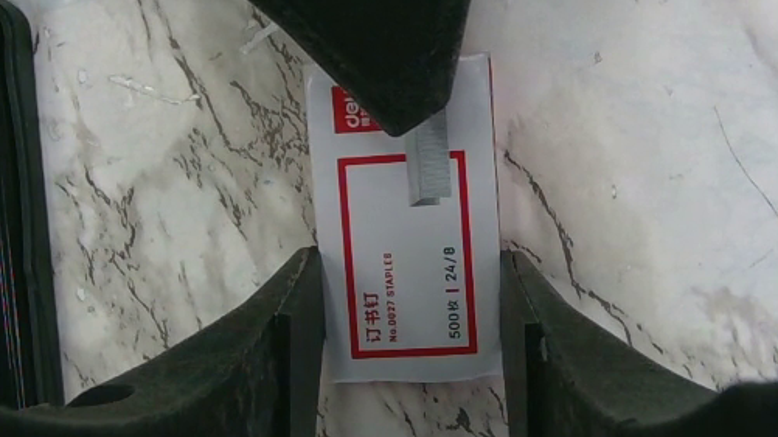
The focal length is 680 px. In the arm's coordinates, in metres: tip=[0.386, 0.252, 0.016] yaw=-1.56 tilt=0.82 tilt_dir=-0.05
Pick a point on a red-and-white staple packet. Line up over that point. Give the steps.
Red-and-white staple packet: pixel (407, 252)
Where the gripper would land: (418, 263)
Gap right in the picture ≈ -0.002 m
Gap up in the picture ≈ 0.003 m
Picture right, in the arm's axes = (cos(yaw), sin(yaw)) = (cos(-1.56), sin(-1.56)) = (0.011, -1.000)
Picture up, in the arm's axes = (-sin(yaw), cos(yaw)) = (1.000, 0.011)
Move = gap right × picture right + gap up × picture up = -0.002 × (0.011, -1.000) + 0.003 × (1.000, 0.011) = (0.003, 0.002) m
Goal = tip + move = (0.386, 0.252) + (0.003, 0.002) = (0.389, 0.254) m
Distance to move = √(0.003² + 0.002²) = 0.004 m
Lined up before moving (within 0.02 m)? 0.004 < 0.02, so yes
